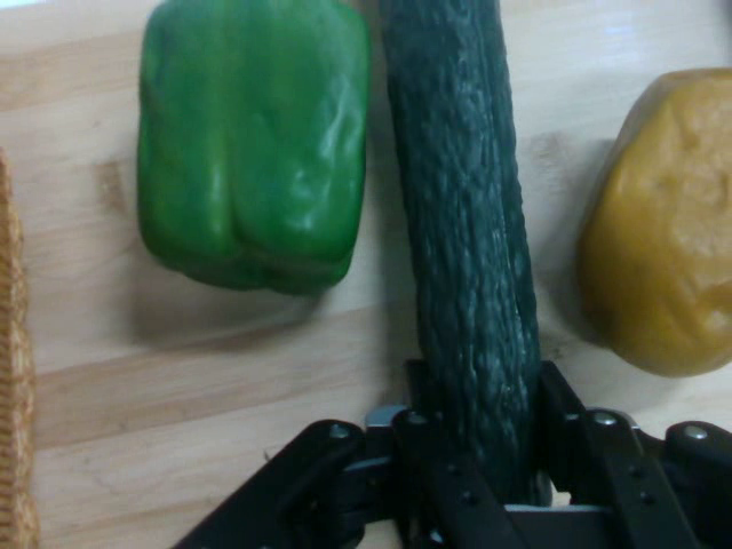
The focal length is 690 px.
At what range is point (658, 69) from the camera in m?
0.240

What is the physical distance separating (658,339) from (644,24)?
0.408 ft

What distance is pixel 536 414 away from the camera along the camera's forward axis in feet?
0.531

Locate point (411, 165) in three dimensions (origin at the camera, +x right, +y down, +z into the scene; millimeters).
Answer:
(11, -28, 178)

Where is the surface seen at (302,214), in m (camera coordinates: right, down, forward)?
(-0.016, -0.015, 0.173)

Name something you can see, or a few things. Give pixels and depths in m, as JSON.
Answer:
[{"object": "yellow-brown potato", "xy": [669, 228], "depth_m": 0.176}, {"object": "green bell pepper", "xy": [252, 138], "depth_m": 0.176}, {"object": "long dark green cucumber", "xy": [462, 228], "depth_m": 0.167}]

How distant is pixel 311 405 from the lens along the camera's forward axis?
0.703 feet

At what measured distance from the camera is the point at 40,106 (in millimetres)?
240

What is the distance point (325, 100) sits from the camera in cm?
17.9

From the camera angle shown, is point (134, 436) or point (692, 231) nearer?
point (692, 231)

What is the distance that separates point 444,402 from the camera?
0.531ft

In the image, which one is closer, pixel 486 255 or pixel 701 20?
pixel 486 255

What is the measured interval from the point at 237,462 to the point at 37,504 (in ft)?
0.197

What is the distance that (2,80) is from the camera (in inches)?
9.54

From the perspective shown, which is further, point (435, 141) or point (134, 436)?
point (134, 436)

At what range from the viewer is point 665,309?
17.6 centimetres

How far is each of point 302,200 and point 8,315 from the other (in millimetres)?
75

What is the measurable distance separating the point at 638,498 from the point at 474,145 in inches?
3.69
